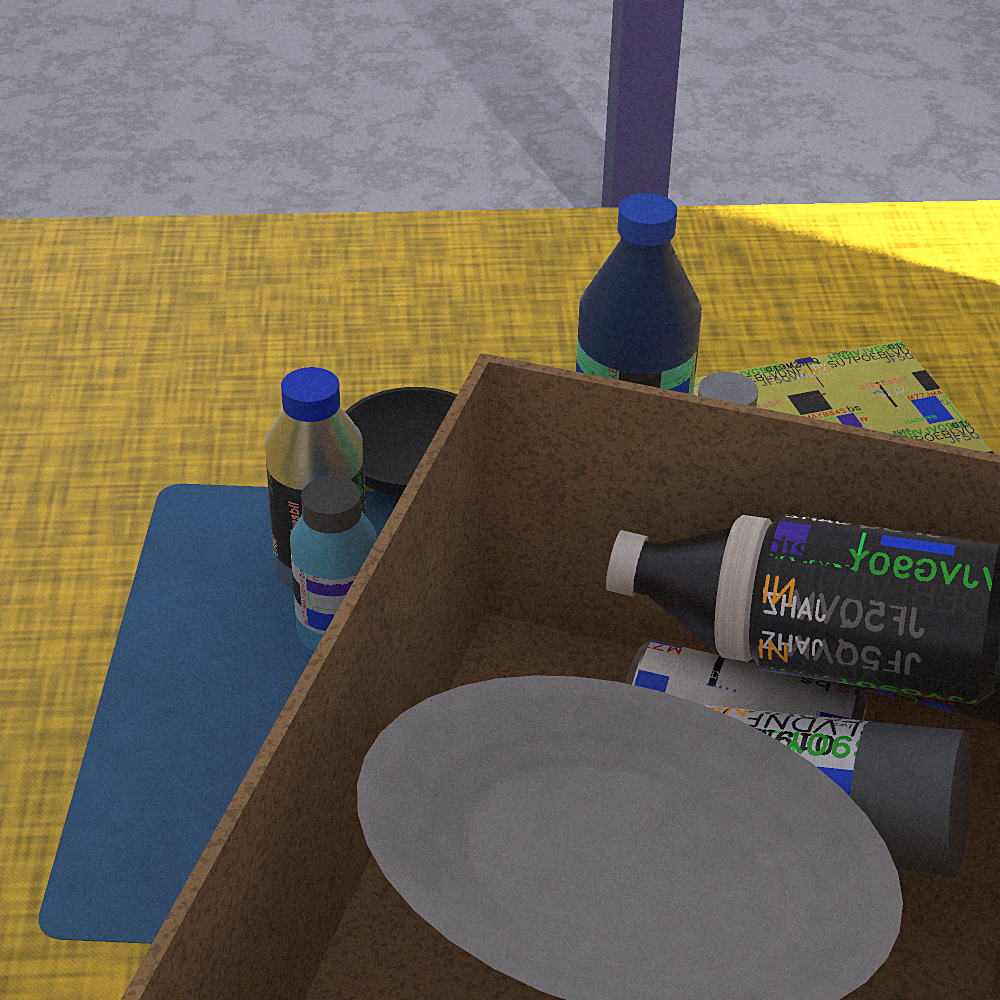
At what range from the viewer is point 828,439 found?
2.873 feet

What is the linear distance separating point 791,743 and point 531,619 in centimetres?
24.9

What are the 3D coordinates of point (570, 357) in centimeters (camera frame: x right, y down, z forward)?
(4.5, -9.1, 120.4)

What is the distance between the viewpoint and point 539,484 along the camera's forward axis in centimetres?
94.7

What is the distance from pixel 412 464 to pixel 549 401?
214mm

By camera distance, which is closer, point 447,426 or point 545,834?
point 545,834

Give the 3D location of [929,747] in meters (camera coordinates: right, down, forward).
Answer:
(0.176, 0.101, 0.768)

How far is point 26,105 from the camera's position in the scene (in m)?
2.695

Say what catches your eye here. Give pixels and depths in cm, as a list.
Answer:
- plate (627, 845): 72.7 cm
- jar (862, 606): 78.0 cm

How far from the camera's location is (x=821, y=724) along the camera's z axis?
793mm

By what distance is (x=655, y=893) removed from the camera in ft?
2.309

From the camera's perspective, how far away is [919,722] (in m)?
0.959

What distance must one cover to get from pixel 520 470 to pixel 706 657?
136mm

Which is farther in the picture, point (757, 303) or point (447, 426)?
point (757, 303)

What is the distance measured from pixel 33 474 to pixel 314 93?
5.671 feet

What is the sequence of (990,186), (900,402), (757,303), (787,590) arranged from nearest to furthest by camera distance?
(787,590) → (900,402) → (757,303) → (990,186)

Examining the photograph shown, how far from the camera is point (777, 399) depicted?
115.2 centimetres

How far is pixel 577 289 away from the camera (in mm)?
1264
